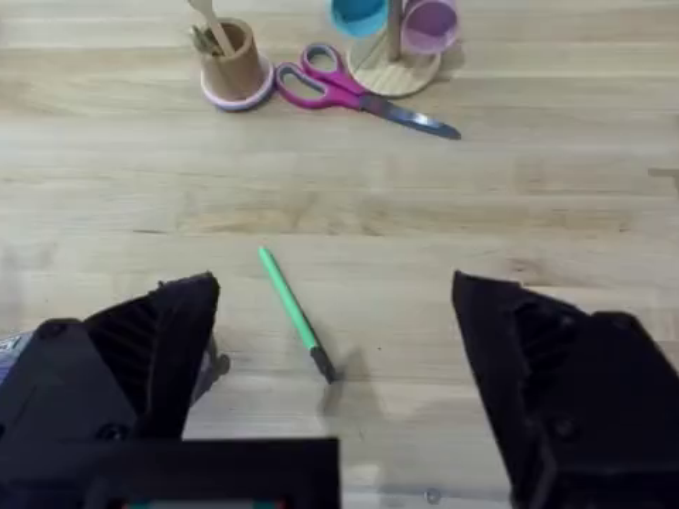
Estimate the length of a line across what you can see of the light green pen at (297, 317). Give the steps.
Physical span ≈ 14.5 cm
Opposite edges: (259, 247), (333, 382)
Span in pixels = √((333 − 259)² + (382 − 247)²) = 154 px
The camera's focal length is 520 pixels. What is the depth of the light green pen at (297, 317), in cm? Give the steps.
Depth = focal length × physical span ÷ span in pixels = 520 × 14.5 ÷ 154 = 49.0 cm
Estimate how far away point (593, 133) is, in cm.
51.1
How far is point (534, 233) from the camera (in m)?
0.483
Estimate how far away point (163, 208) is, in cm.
52.6
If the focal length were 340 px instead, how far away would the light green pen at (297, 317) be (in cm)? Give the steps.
Depth = focal length × physical span ÷ span in pixels = 340 × 14.5 ÷ 154 = 32.0 cm
